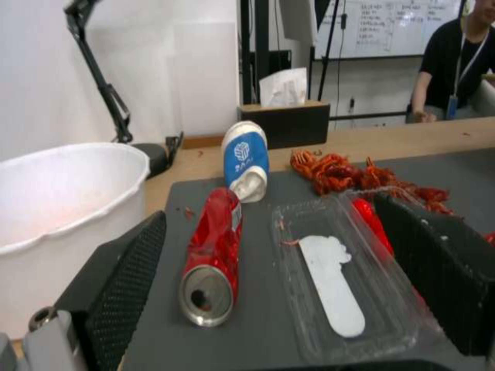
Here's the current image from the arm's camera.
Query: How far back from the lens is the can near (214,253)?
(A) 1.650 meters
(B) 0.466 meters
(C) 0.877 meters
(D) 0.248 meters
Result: D
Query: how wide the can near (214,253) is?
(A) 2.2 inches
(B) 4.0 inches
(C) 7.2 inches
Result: A
